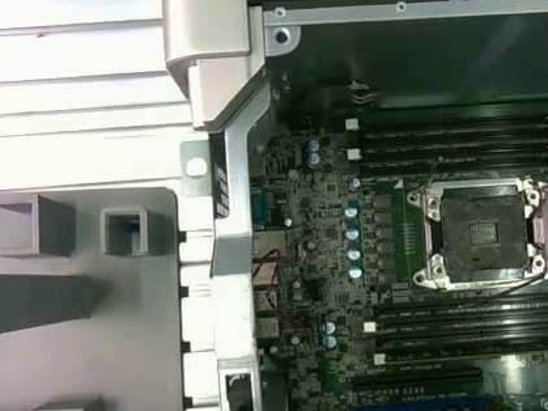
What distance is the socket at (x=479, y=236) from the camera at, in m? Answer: 0.349
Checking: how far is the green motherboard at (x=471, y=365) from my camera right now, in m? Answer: 0.339
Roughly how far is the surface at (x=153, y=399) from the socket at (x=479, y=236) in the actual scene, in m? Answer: 0.255
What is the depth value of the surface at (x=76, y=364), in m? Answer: 0.367
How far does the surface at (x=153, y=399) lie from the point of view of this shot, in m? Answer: 0.362
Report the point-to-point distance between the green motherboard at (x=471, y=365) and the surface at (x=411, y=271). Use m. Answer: 0.077
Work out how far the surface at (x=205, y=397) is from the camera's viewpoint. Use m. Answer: 0.364
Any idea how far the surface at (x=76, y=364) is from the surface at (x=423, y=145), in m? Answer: 0.288
